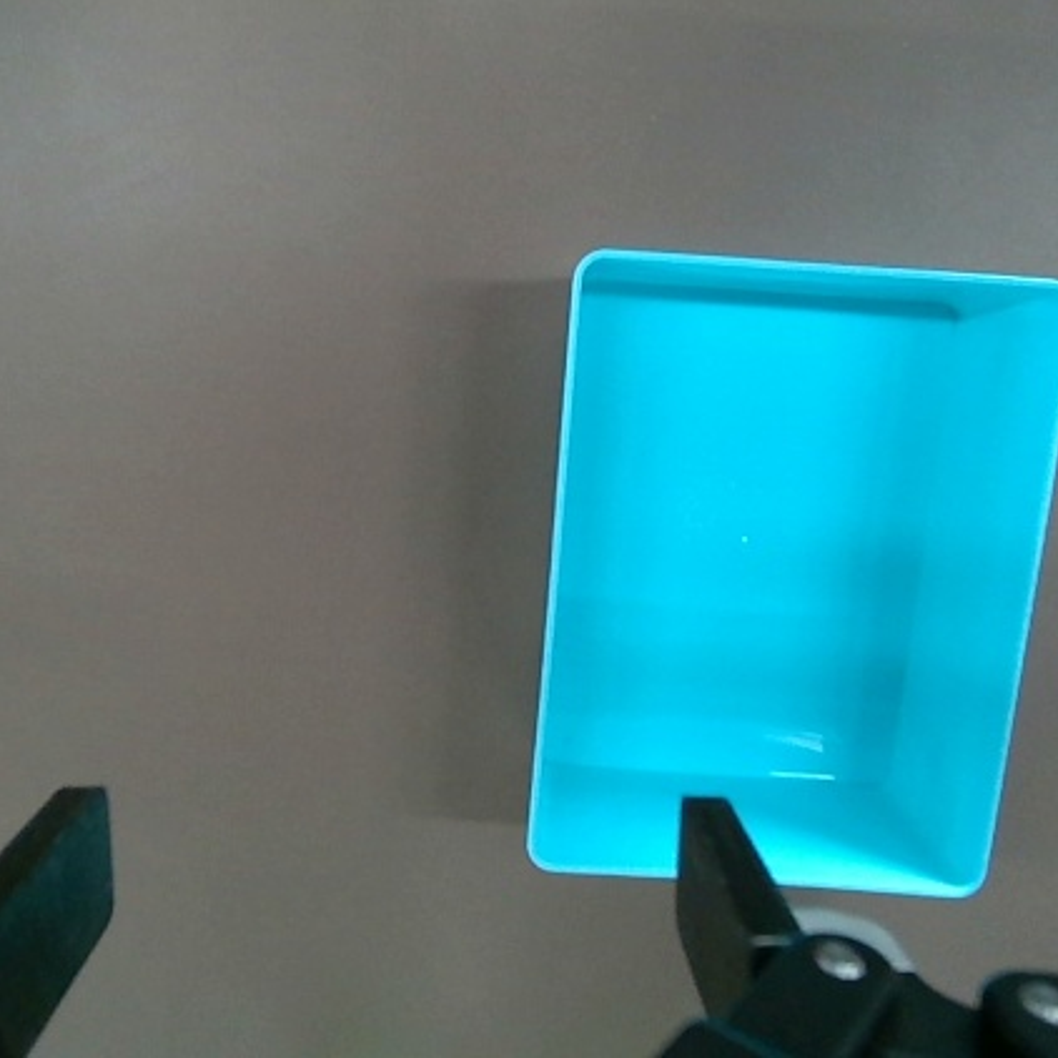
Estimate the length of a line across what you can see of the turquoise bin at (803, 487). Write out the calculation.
Actual size: about 25.2 cm
Edge pixels: (553, 554), (1033, 594)
Size in pixels = sqrt((1033 - 553)^2 + (594 - 554)^2) = 482 px
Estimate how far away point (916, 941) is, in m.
0.618
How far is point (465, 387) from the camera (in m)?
0.564
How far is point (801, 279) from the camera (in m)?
0.493
